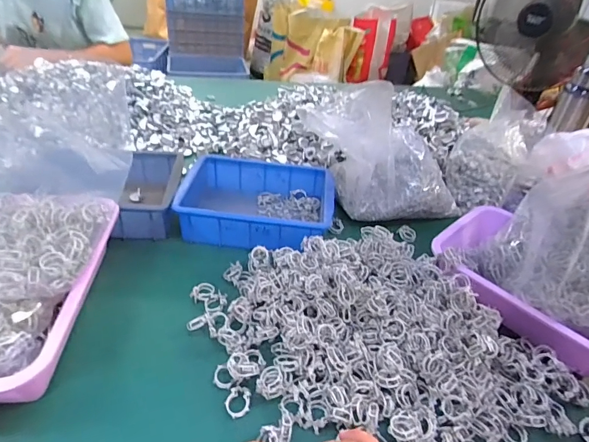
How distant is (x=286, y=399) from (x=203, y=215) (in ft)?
0.950

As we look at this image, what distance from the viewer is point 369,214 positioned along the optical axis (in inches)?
26.41

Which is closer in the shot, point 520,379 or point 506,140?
point 520,379

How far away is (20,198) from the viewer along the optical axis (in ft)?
1.490

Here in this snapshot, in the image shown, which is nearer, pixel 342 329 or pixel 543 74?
pixel 342 329

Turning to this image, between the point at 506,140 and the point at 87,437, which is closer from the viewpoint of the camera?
the point at 87,437

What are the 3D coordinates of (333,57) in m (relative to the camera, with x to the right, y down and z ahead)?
(0.219, -0.907, 2.177)

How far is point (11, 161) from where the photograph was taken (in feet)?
2.435

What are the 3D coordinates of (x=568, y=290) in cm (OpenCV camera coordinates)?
(33.4, 8.4, 47.7)

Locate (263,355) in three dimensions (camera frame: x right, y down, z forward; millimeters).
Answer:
(-38, 166, 482)

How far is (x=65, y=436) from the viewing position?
0.401 m

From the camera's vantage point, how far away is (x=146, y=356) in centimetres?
47.5

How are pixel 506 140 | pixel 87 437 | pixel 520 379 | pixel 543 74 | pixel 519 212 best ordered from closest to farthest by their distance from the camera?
pixel 87 437 < pixel 520 379 < pixel 519 212 < pixel 506 140 < pixel 543 74

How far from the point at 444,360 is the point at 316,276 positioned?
17.6cm

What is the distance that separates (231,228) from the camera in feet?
1.977

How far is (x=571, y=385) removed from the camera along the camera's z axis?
0.455 meters

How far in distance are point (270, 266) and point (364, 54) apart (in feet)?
7.956

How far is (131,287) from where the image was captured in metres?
0.552

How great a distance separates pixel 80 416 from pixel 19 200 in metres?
0.251

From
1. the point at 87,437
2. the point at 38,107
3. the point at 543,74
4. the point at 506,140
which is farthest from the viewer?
the point at 543,74

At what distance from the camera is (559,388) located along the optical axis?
44.8 cm

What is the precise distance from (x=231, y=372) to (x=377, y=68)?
2.602 m

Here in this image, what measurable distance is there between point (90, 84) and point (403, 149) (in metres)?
0.667
